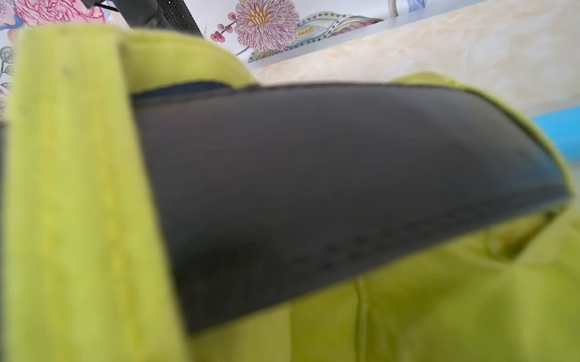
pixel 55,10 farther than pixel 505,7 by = 67 mm
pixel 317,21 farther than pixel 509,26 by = 90 mm
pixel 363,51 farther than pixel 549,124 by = 124 mm
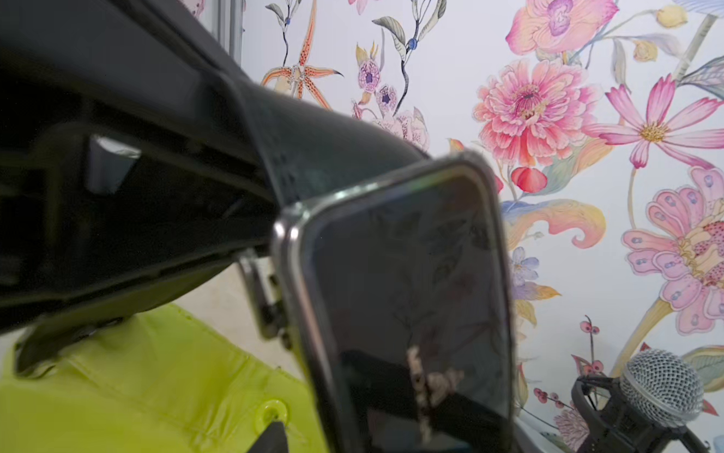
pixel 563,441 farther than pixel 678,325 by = 104 mm
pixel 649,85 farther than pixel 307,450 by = 118 mm
